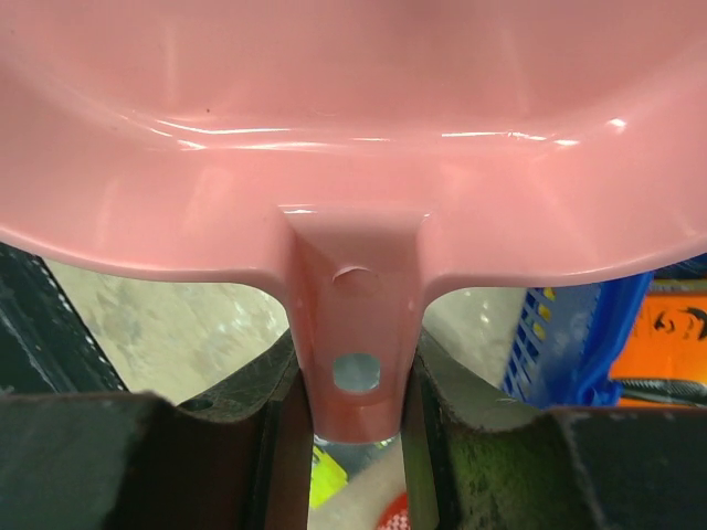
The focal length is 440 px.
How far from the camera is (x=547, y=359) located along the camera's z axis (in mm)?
298

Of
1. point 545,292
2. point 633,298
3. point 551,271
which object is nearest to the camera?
point 551,271

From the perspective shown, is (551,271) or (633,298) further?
(633,298)

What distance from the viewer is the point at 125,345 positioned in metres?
0.440

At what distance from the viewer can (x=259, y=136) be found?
88 millimetres

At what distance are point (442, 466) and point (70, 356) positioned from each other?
0.488 m

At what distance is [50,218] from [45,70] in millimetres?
27

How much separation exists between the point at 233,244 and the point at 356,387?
54 mm

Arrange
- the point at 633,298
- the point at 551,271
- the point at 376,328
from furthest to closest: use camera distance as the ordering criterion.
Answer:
the point at 633,298 → the point at 376,328 → the point at 551,271

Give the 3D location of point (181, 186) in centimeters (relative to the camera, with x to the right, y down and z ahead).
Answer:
(-3.5, -1.7, 8.4)

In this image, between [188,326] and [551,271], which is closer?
[551,271]

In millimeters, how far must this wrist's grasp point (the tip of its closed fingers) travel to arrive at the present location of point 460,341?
288

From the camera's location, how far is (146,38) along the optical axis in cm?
7.4

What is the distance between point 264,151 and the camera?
0.292 ft

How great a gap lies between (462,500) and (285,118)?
0.074 m

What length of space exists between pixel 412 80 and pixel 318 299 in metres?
0.046

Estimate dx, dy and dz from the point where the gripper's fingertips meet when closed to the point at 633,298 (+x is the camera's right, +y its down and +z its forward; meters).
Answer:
(0.123, -0.006, 0.043)

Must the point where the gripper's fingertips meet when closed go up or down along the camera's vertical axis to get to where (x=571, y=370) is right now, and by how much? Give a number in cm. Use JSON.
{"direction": "down", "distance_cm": 3.8}

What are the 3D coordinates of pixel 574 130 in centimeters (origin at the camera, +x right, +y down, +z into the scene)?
(4.2, -2.8, 8.4)

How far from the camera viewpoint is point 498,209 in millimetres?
86

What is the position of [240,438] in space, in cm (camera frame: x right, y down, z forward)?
(-1.3, 1.8, 4.7)

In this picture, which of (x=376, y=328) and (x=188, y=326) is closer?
(x=376, y=328)

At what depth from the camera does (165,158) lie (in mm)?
86

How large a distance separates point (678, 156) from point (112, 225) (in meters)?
0.105

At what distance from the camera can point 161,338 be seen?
0.437 metres

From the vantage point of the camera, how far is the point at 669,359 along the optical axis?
0.243 m

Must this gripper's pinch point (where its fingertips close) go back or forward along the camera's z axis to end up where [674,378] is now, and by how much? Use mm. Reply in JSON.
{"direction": "forward", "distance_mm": 93}
